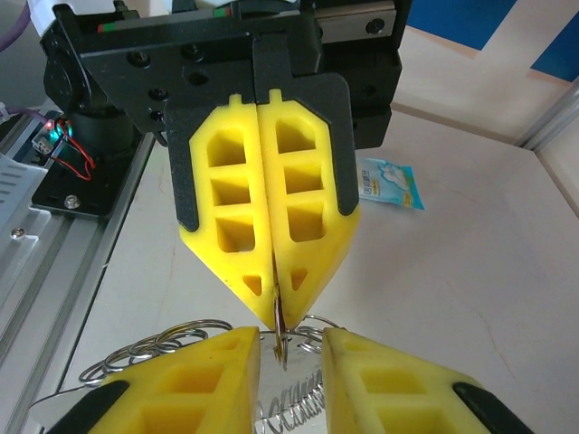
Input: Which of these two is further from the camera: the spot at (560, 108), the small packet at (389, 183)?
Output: the spot at (560, 108)
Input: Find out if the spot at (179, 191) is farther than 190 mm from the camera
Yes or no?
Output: no
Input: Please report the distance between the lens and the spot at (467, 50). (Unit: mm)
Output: 626 mm
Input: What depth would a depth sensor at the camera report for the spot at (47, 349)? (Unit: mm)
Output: 265 mm
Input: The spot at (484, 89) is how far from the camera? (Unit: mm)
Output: 684 mm
